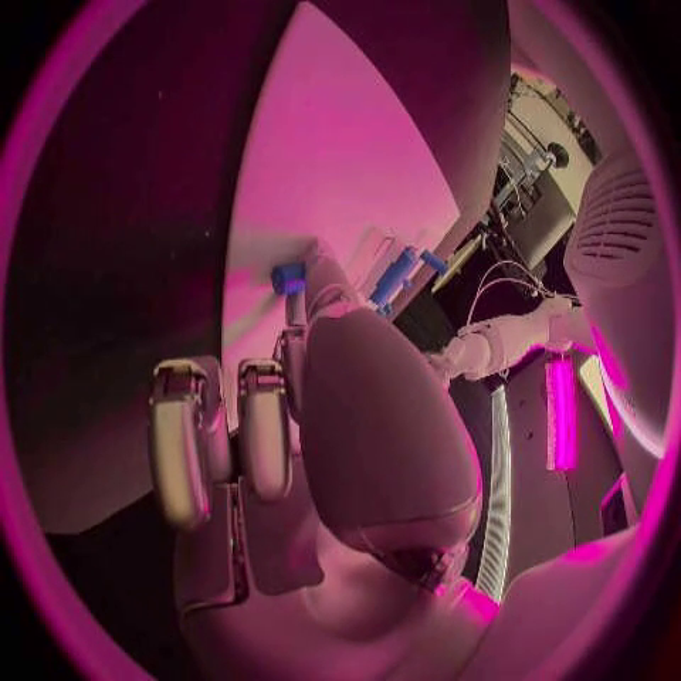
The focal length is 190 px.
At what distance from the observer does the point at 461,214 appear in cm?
31.2

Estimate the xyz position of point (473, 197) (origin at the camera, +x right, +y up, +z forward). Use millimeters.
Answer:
(265, 220, 279)

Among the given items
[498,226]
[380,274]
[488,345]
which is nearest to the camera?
[380,274]

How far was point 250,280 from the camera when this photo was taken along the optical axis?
0.320ft

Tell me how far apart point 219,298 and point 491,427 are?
339.9 cm

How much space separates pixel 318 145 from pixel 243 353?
13.1 cm

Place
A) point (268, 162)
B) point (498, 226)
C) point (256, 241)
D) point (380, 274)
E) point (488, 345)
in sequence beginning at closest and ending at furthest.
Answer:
point (268, 162)
point (256, 241)
point (380, 274)
point (488, 345)
point (498, 226)

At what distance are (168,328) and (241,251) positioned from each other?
0.055 metres

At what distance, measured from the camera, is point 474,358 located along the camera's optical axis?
0.357m

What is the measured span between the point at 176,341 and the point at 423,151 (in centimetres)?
19.6

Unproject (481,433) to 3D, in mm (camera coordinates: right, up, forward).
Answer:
(2017, -1066, 2097)

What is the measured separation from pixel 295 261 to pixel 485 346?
0.440 metres

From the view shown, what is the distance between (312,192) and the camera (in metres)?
0.084

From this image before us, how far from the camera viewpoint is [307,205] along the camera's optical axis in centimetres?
8.7

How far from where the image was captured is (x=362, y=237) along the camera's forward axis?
144mm

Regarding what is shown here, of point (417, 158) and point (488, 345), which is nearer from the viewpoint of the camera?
point (417, 158)

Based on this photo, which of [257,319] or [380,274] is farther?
[380,274]

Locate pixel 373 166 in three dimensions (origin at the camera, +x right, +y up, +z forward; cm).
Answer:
(2.2, 8.2, 9.5)

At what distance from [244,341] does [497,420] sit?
3371 millimetres

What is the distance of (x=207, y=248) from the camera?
0.071 metres

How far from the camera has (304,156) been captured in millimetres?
67

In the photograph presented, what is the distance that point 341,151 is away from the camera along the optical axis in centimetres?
7.5
